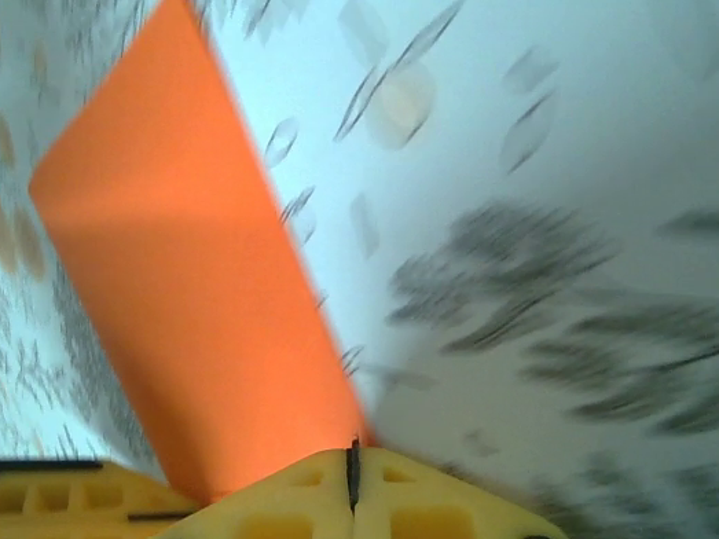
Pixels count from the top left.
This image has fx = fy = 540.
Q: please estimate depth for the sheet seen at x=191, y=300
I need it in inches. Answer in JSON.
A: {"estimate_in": 4.9}
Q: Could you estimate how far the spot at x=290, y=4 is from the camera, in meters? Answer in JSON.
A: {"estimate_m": 0.081}
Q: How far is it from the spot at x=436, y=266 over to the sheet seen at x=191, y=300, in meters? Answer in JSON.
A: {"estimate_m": 0.071}
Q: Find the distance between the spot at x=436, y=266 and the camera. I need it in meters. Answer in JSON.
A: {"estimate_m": 0.075}
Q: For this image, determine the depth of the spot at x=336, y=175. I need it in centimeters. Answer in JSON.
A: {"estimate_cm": 8.4}
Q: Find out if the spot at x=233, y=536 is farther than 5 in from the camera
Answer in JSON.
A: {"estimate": false}
